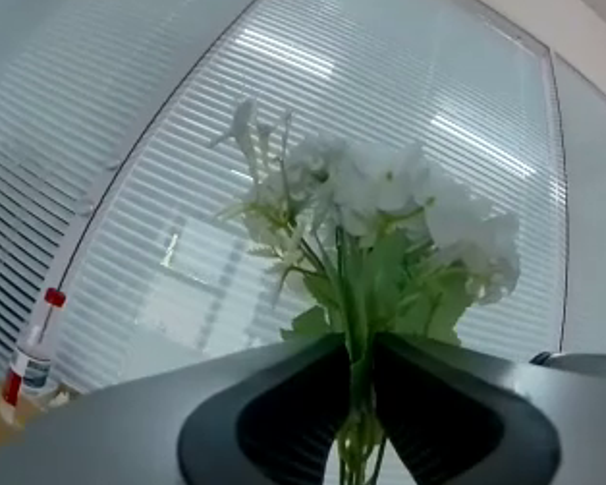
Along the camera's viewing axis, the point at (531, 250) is 593 mm out.
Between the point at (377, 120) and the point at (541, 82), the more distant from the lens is the point at (541, 82).
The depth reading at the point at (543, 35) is 778 mm.
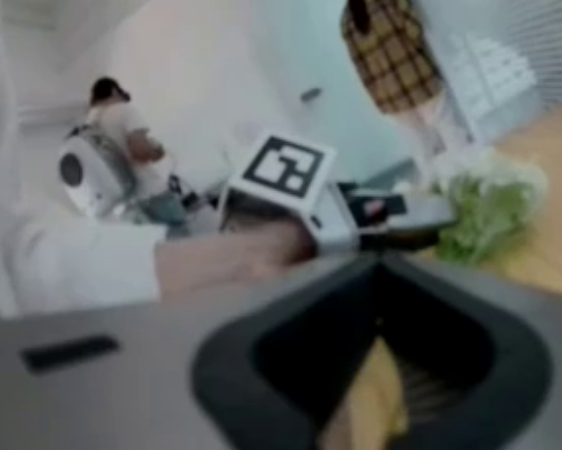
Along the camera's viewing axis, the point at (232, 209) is 255 mm out.
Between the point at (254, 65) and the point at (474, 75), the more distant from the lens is the point at (254, 65).
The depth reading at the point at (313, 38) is 1950 mm.
